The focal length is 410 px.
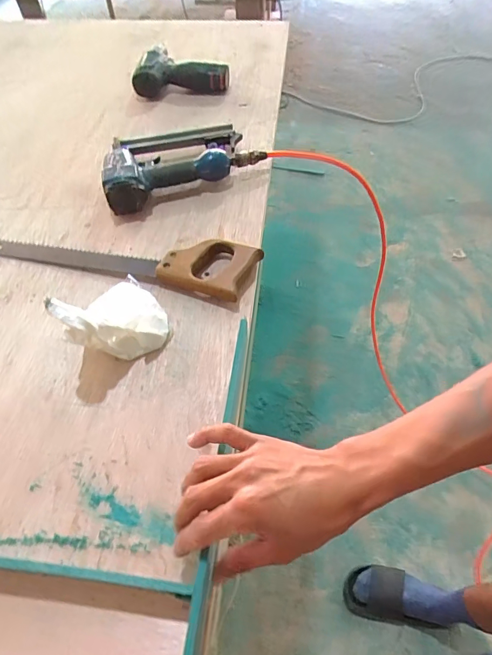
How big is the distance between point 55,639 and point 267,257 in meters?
1.53

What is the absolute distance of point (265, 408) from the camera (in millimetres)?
1307

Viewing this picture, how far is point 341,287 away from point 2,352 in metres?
1.28

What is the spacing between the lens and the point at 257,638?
94.1 centimetres

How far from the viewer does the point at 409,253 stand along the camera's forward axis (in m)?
1.64

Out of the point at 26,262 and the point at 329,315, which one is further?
the point at 329,315

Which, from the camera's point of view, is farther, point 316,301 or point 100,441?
point 316,301

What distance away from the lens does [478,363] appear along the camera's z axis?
1.35 m

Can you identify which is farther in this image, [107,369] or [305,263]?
[305,263]

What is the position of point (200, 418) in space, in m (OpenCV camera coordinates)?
(-0.048, 0.097, 0.434)

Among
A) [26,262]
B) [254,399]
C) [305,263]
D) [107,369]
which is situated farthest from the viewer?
[305,263]

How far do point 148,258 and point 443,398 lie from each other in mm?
403

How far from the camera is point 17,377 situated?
1.538ft

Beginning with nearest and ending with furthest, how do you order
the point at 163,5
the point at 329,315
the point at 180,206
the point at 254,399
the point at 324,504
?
the point at 324,504 → the point at 180,206 → the point at 254,399 → the point at 329,315 → the point at 163,5

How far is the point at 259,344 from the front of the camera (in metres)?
1.40

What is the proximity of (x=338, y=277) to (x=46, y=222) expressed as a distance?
118.8 cm

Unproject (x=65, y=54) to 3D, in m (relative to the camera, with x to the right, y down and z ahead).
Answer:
(-0.446, -0.675, 1.007)

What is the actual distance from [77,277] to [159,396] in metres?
0.22

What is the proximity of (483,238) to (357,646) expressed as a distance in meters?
1.42

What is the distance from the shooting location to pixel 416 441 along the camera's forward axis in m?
0.31

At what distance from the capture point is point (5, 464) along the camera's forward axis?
41.1 centimetres

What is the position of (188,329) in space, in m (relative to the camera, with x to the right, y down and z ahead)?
(-0.071, 0.002, 0.503)

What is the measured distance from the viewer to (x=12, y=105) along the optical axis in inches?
31.19
